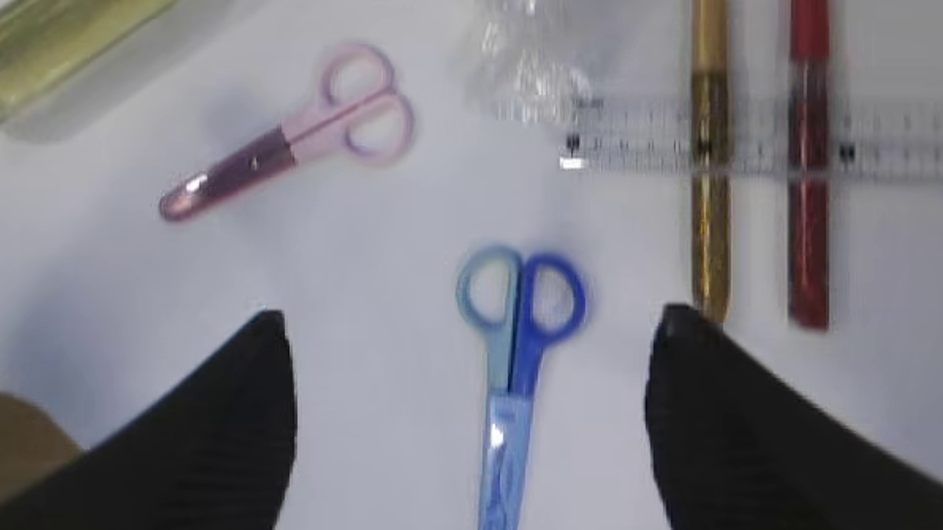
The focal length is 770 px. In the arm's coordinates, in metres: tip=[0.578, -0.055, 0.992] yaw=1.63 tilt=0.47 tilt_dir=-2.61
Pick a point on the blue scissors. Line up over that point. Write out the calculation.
Blue scissors: pixel (513, 405)
Where the gripper would land: (565, 223)
Error right in the picture: about -0.020 m
Error up in the picture: about -0.072 m
Picture right, in the arm's axes = (cos(yaw), sin(yaw)) = (cos(1.63), sin(1.63)) = (-0.059, 0.998)
Picture up, in the arm's axes = (-sin(yaw), cos(yaw)) = (-0.998, -0.059)
Move = error right * picture right + error up * picture up = -0.020 * (-0.059, 0.998) + (-0.072) * (-0.998, -0.059) = (0.073, -0.016) m
Goal = tip + move = (0.578, -0.055) + (0.073, -0.016) = (0.651, -0.071) m
Distance to move = sqrt(0.073^2 + (-0.016)^2) = 0.075 m
Already lined up (within 0.02 m)? 0.075 >= 0.02, so no
